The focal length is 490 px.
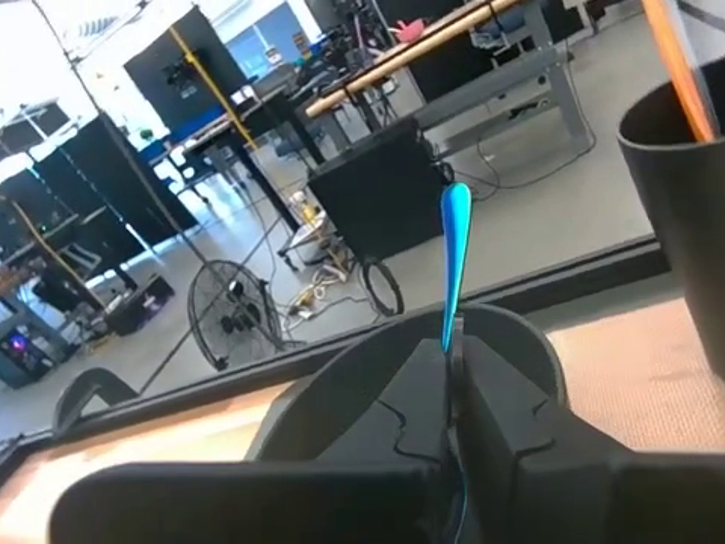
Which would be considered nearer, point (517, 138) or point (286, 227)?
point (517, 138)

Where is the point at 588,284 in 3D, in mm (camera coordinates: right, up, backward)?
(151, -9, -316)

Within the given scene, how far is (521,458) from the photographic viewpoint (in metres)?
0.059

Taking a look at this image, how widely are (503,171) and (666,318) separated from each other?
8.440ft

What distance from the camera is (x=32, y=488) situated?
0.551 metres

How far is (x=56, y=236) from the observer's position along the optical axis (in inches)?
173.84

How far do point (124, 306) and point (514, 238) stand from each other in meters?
3.420

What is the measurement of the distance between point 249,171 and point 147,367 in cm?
142.1

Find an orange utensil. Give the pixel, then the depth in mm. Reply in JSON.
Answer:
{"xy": [674, 68], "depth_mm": 193}

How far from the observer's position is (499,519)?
6.9cm

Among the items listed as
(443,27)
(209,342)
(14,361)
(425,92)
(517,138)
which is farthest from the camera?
(14,361)

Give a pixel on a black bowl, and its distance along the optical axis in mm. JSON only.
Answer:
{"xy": [529, 340], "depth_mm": 204}

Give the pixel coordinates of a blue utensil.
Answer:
(450,259)

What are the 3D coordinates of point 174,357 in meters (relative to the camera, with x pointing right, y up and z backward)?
(-1.175, -0.539, -3.188)

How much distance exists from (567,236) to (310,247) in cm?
168.8

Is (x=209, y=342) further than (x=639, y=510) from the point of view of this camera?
Yes

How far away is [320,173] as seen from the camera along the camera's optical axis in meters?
2.437

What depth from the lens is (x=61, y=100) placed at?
15.228ft

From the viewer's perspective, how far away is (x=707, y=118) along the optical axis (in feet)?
0.615

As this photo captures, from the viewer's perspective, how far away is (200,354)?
2980 mm
